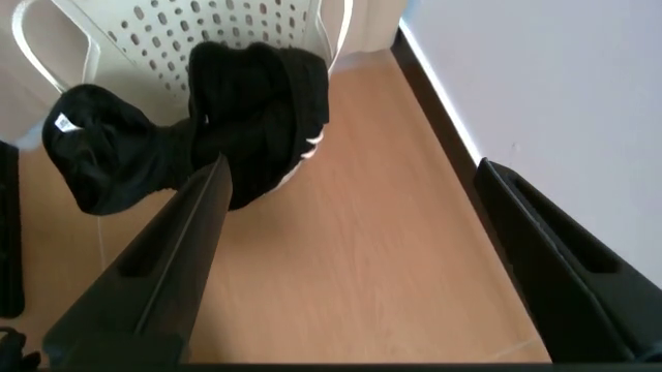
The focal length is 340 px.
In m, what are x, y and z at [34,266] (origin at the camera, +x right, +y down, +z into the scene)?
(-0.619, 0.169, 0.699)

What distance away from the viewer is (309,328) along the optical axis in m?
0.686

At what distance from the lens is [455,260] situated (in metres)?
0.752

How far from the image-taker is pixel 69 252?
714 mm

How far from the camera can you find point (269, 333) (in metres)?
0.679

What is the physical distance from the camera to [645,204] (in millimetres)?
444

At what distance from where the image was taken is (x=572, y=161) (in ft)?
1.732

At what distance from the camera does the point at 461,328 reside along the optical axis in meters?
0.701

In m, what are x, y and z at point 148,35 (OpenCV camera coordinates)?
(-0.350, -0.292, 0.648)

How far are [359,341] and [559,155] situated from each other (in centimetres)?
50.2

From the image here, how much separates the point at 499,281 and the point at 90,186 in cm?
79.1

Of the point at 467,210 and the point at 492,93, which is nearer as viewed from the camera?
the point at 492,93

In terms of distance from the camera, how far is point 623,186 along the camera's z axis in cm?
46.4

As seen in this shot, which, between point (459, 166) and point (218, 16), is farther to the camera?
point (459, 166)

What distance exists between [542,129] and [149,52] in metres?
0.747

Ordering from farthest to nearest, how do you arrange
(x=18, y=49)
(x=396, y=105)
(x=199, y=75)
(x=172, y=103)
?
(x=396, y=105), (x=172, y=103), (x=18, y=49), (x=199, y=75)

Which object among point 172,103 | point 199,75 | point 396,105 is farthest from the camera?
point 396,105

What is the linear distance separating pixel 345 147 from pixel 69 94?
1.833 ft

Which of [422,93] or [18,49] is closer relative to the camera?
[18,49]

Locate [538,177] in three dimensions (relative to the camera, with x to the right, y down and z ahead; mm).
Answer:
(378, -15, 602)

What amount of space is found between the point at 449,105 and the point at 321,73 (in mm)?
451

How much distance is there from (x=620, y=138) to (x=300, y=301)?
23.69 inches

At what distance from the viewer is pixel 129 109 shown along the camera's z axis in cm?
45.0
